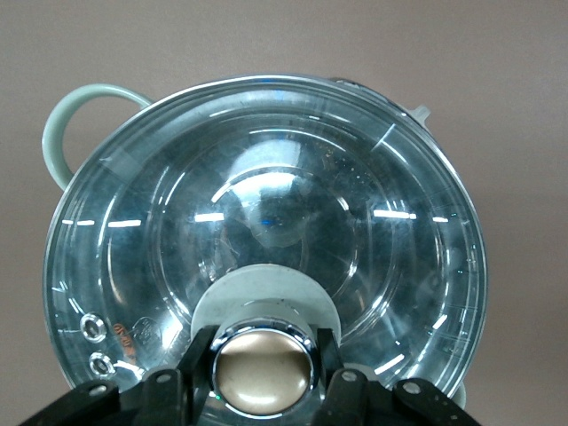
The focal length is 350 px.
The range from the camera to point (x=382, y=130) is 0.185 m.
Seen from the camera, point (x=216, y=36) lies at a depth of 0.289 m.
Point (x=202, y=169) is at a depth of 0.203 m.
Point (x=178, y=219) and point (x=202, y=169) sit about 0.034 m from each other.
Measured from the camera, point (x=291, y=43) is 0.291 m away.
Between point (x=384, y=58) and point (x=178, y=219), the more distant from the lens is point (x=384, y=58).
The image puts point (x=209, y=134) at a depth of 0.191 m.
